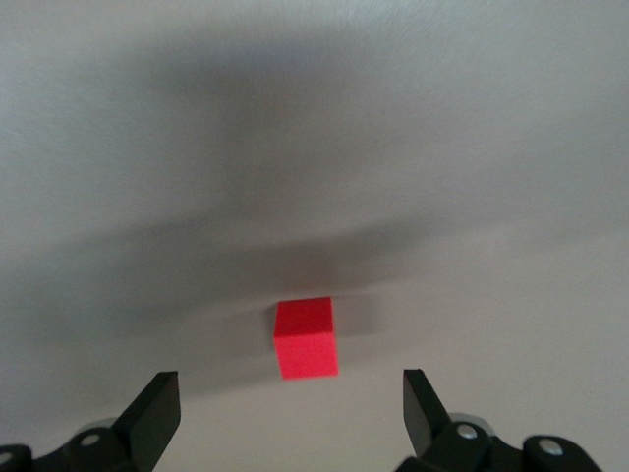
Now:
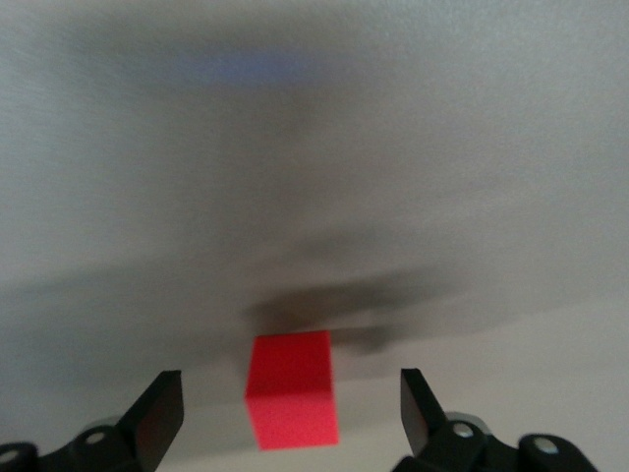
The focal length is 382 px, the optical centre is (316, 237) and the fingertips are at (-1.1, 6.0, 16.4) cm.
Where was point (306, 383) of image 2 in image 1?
[315, 327]
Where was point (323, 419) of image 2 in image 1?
[328, 351]
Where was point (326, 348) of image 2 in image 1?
[330, 306]
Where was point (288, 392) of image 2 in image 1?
[303, 333]
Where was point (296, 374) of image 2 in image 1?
[308, 322]
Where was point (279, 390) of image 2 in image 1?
[296, 332]
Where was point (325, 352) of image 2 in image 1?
[329, 308]
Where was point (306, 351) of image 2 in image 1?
[315, 310]
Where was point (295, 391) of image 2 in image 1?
[307, 332]
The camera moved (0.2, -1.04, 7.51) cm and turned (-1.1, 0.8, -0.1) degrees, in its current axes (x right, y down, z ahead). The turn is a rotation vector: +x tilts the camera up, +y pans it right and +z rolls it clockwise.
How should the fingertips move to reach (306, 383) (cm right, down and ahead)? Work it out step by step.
Same point in image 1: (315, 327)
Lens distortion: small
Without the rotation = (315, 327) rotated by (1.1, -0.8, 0.1) degrees = (310, 319)
Disparity in y = 319 - 383 = -64 px
Pixels from centre = 319 - 237 = 82 px
Depth = (focal length * move down - pixels from centre * move ahead) / disparity = (382 * (-1.04) - 82 * 7.51) / (-64) = (-397.28 - 615.82) / (-64) = -1013.1 / (-64) = 15.8 cm
Right of the camera = (x - centre x) * depth / focal length = (306 - 316) * 15.8 / 382 = -0.4 cm
Down from the camera = (y - centre y) * depth / focal length = (383 - 237) * 15.8 / 382 = 6.0 cm
Offset = (right, down, depth) - fingertips = (-0.4, 6.0, 15.8) - (-1.1, 6.0, 16.4) = (0.7, 0.0, -0.6) cm
Would the fingertips close on that exact spot? yes
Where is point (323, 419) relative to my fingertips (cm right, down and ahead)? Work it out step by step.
Same point in image 1: (328, 351)
Lens distortion: small
Without the rotation = (328, 351) rotated by (1.1, -0.8, 0.1) degrees = (322, 343)
Disparity in y = 343 - 419 = -76 px
Pixels from centre = 343 - 237 = 106 px
Depth = (focal length * move down - pixels from centre * move ahead) / disparity = (382 * (-1.04) - 106 * 7.51) / (-76) = (-397.28 - 796.06) / (-76) = -1193.34 / (-76) = 15.7 cm
Right of the camera = (x - centre x) * depth / focal length = (323 - 316) * 15.7 / 382 = 0.3 cm
Down from the camera = (y - centre y) * depth / focal length = (419 - 237) * 15.7 / 382 = 7.5 cm
Offset = (right, down, depth) - fingertips = (0.3, 7.5, 15.7) - (-1.1, 6.0, 16.4) = (1.4, 1.5, -0.7) cm
Would the fingertips close on that exact spot? maybe
